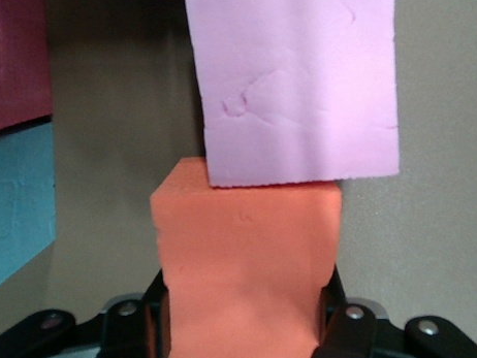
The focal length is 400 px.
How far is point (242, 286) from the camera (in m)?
0.13
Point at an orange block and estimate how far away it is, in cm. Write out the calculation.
Location: (245, 263)
Edge pixels: (162, 268), (335, 259)
Apparent span = sqrt((335 - 162)^2 + (268 - 259)^2) = 173 px
Physical span ≈ 5.4 cm
Distance from the camera = focal length * physical span / apparent span = 400 * 5.4 / 173 = 12.5 cm
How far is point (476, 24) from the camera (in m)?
0.17
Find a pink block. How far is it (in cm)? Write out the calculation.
Location: (299, 84)
Edge pixels: (197, 82), (395, 68)
Apparent span = sqrt((395 - 197)^2 + (82 - 68)^2) = 198 px
Physical span ≈ 5.8 cm
Distance from the camera = focal length * physical span / apparent span = 400 * 5.8 / 198 = 11.7 cm
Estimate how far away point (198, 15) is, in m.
0.11
